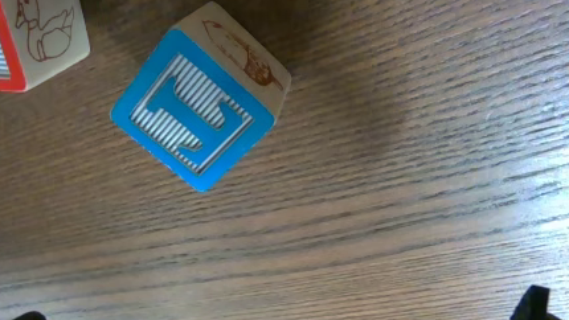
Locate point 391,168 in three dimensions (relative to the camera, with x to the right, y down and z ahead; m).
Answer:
(0.032, 0.003, 0.133)

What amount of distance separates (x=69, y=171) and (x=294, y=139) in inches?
3.28

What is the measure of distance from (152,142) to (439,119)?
7.8 centimetres

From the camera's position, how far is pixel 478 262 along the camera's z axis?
0.146m

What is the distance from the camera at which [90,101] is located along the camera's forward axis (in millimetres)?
135

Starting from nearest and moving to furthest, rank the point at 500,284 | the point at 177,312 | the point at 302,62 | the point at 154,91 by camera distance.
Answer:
the point at 154,91 → the point at 302,62 → the point at 500,284 → the point at 177,312

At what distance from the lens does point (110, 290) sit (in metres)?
0.181

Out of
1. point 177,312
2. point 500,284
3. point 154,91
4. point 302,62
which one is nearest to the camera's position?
point 154,91

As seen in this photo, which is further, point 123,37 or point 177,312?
point 177,312

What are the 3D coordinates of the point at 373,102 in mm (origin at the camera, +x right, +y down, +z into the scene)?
(25, -16, 123)

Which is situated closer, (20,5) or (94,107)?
(20,5)

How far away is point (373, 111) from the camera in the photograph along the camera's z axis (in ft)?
0.409

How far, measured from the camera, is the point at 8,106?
0.141m

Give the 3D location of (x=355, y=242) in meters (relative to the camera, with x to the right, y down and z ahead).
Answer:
(0.024, 0.029, 0.149)

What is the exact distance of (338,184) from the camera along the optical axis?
138 millimetres

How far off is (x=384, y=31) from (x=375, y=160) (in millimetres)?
38

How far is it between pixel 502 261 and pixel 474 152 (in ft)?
0.142

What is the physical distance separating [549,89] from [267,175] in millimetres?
82

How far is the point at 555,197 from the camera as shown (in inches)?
5.12

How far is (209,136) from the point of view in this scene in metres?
0.100

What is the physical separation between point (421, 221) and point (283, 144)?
0.051m

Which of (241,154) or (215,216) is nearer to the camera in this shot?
(241,154)

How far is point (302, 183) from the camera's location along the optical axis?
0.459 feet
